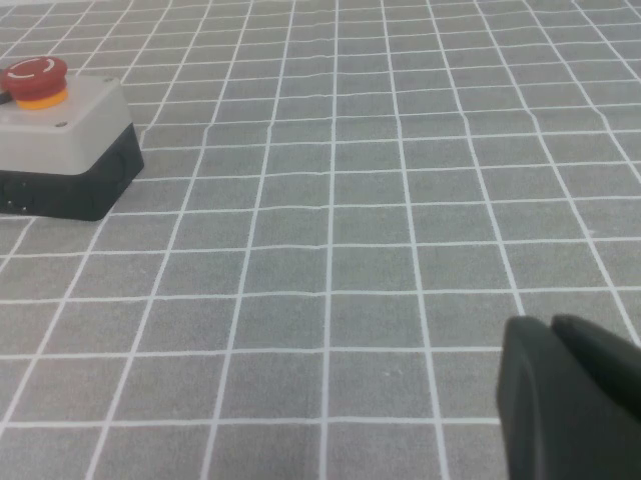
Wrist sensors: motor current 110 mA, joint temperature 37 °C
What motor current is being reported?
The motor current is reported as 110 mA.

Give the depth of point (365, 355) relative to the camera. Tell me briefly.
Estimated at 290 millimeters.

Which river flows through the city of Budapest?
The Danube flows through Budapest.

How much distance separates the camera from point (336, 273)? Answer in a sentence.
It's 335 millimeters away.

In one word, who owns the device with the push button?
Unknown

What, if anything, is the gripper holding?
Nothing that can be seen

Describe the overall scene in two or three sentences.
A grey surface marked with a grid of pale lines fills most of the view. At the upper left sits a light grey and black box with a red, mushroom-shaped push button on top, and a dark, blurry shape that is probably part of the gripper shows at the lower right. The rest of the surface is empty.

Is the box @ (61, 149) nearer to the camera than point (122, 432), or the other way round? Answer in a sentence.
That's point (122, 432).

